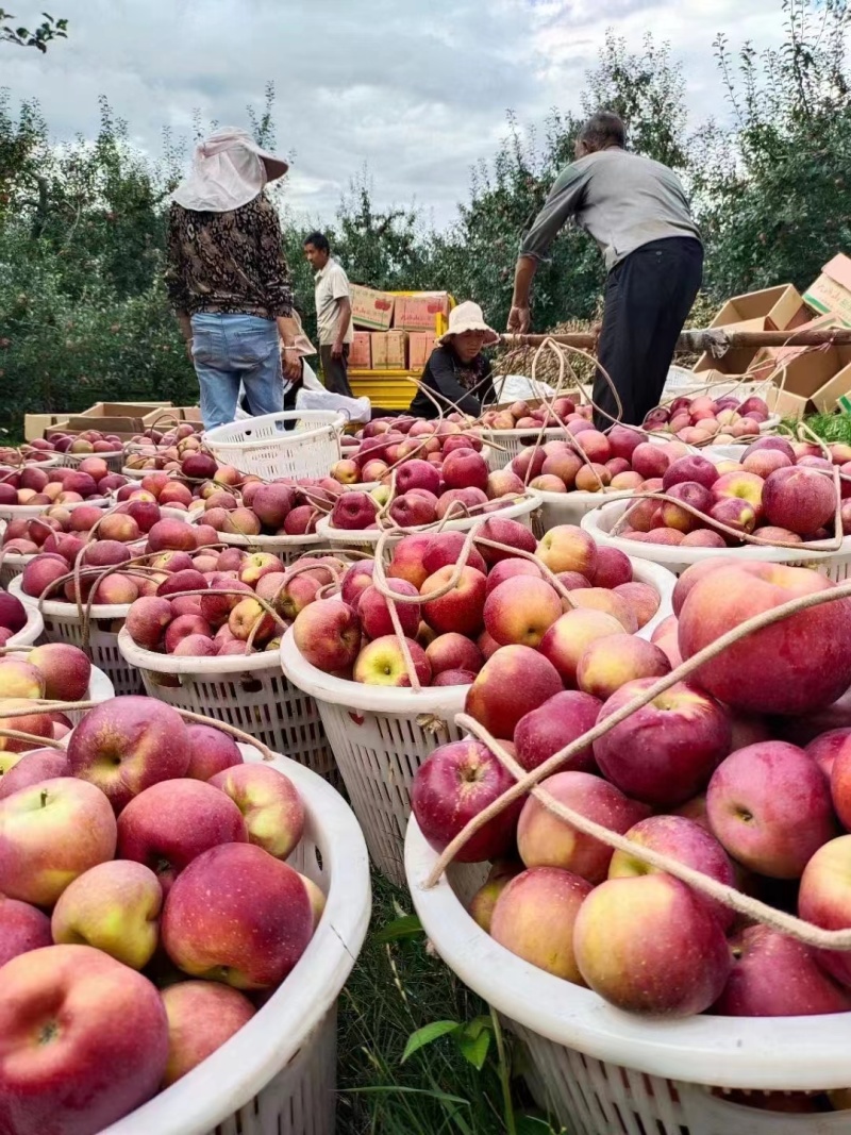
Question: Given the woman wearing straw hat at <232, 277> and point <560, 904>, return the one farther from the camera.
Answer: woman wearing straw hat at <232, 277>

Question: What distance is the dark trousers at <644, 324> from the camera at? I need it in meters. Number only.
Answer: 3.924

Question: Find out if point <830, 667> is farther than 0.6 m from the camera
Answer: Yes.

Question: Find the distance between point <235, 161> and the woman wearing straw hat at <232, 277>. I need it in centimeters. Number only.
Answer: 43.1

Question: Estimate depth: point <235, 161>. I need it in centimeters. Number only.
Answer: 416.0

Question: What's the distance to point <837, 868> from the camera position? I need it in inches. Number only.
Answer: 52.9

